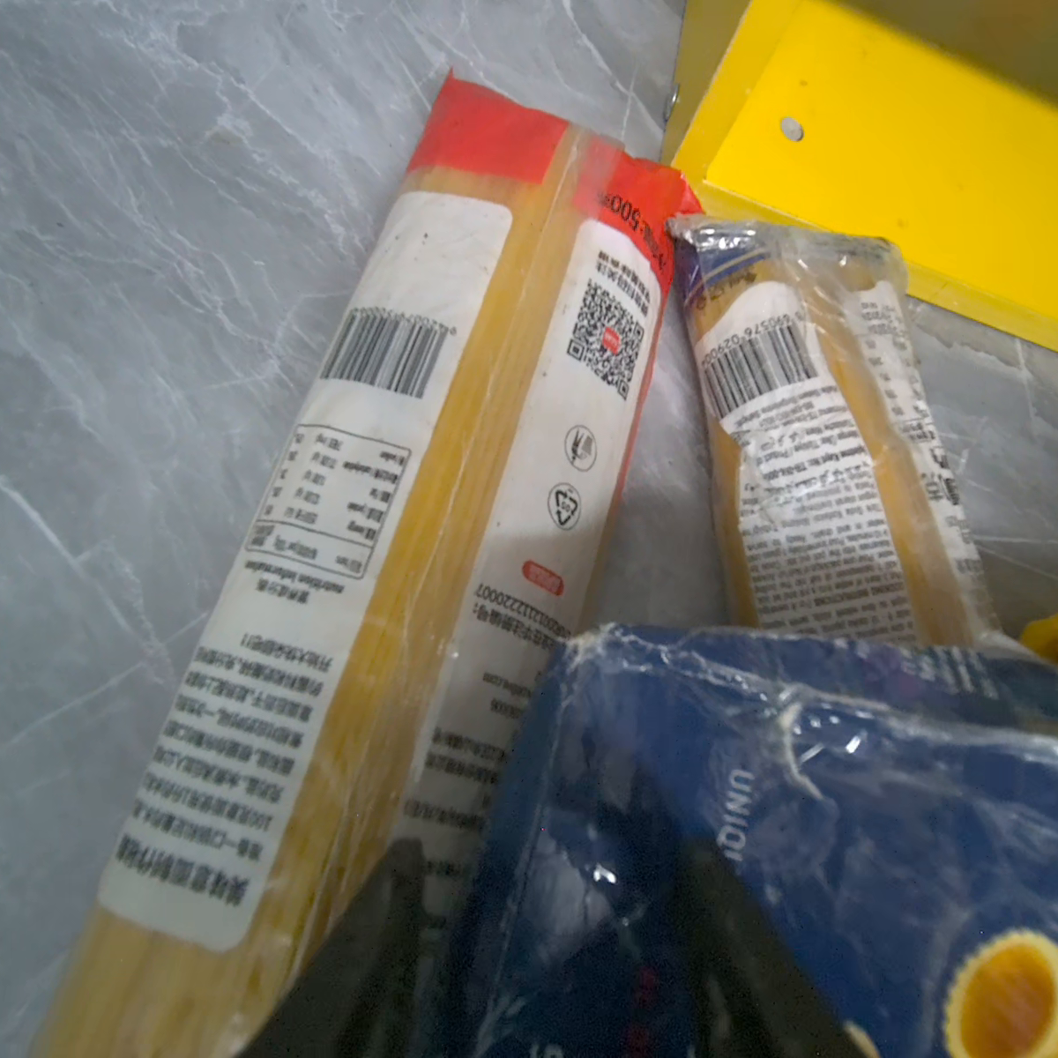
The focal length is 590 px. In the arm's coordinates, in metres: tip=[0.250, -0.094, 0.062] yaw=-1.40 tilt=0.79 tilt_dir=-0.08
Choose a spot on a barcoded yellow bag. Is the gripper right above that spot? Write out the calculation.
Barcoded yellow bag: at (845, 541)
Where the gripper would land: (550, 876)
Offset right in the picture ≈ 0.086 m
Offset up in the picture ≈ 0.064 m
Picture right, in the arm's axes = (cos(yaw), sin(yaw)) = (cos(-1.40), sin(-1.40)) = (0.170, -0.985)
Picture up, in the arm's axes = (-sin(yaw), cos(yaw)) = (0.985, 0.170)
Move = offset right * picture right + offset up * picture up = 0.086 * (0.170, -0.985) + 0.064 * (0.985, 0.170) = (0.078, -0.074) m
New position = tip + move = (0.250, -0.094) + (0.078, -0.074) = (0.328, -0.168) m
Distance to move = sqrt(0.078^2 + (-0.074)^2) = 0.108 m
Lined up (within 0.02 m)? 0.108 >= 0.02, so no
